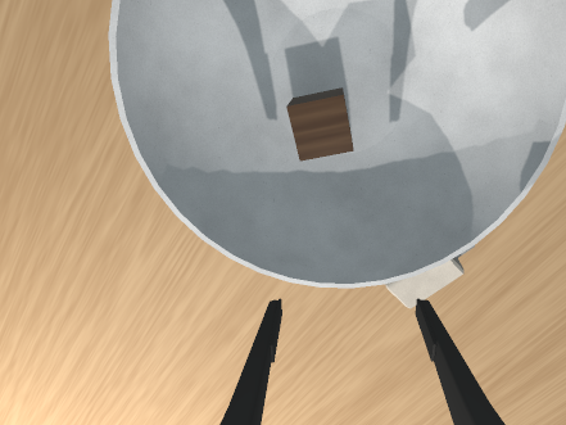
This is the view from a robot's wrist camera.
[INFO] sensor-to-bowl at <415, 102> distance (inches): 8
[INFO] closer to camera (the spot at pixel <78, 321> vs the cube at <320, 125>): cube at <320, 125>
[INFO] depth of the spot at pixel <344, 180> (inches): 9
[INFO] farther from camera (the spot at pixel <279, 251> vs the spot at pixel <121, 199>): spot at pixel <121, 199>
